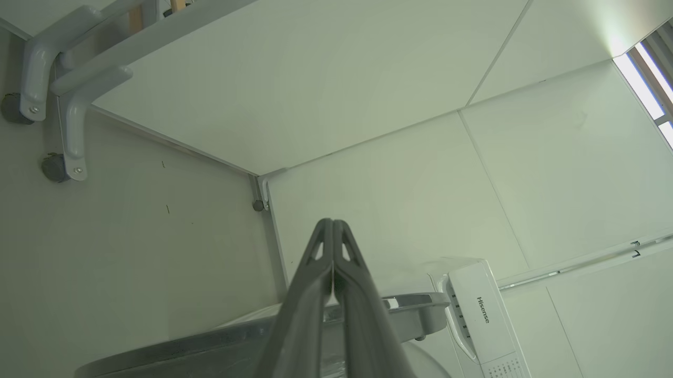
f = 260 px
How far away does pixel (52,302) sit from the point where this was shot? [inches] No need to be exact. 18
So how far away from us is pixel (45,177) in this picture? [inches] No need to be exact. 21
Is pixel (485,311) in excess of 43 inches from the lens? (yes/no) No
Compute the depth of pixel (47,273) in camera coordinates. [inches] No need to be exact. 19
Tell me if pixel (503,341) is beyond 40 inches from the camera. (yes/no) No
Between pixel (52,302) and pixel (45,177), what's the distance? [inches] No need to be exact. 11
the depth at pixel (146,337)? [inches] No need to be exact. 24
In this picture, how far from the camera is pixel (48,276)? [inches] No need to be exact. 19
